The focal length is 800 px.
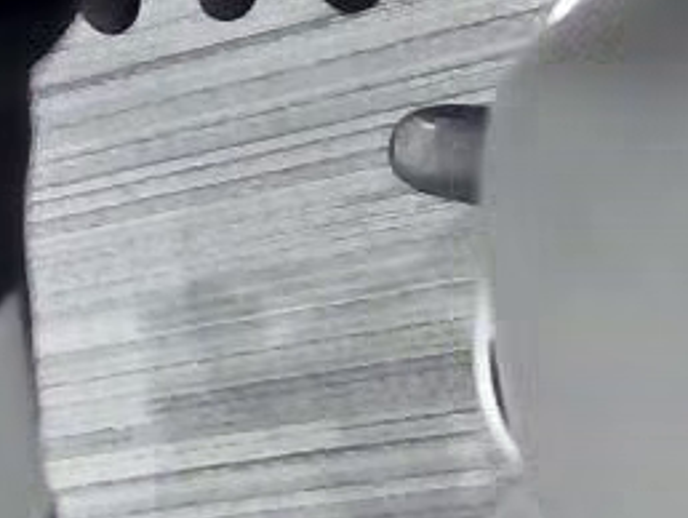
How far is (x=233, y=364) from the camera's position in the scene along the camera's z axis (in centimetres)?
54.7

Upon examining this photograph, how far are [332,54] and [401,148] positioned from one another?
79 mm

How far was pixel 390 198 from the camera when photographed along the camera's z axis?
54.2 centimetres

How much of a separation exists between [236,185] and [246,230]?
31mm

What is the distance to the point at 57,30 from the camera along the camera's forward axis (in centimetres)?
6.7

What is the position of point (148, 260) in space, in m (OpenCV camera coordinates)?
(-0.133, 0.002, 0.544)

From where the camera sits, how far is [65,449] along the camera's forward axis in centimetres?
55.2

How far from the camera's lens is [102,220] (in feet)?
1.781

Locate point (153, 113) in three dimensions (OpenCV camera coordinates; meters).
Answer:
(-0.131, -0.100, 0.540)

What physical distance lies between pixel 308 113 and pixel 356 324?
0.465ft

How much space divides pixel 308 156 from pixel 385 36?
0.313ft

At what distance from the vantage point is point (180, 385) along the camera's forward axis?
21.58 inches

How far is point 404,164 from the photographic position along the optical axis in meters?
0.531

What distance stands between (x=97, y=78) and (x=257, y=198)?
143 mm

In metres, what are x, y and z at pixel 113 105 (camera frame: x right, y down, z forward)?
(-0.160, -0.106, 0.540)

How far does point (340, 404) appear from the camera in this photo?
549 mm

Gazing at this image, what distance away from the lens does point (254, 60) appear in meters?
0.538
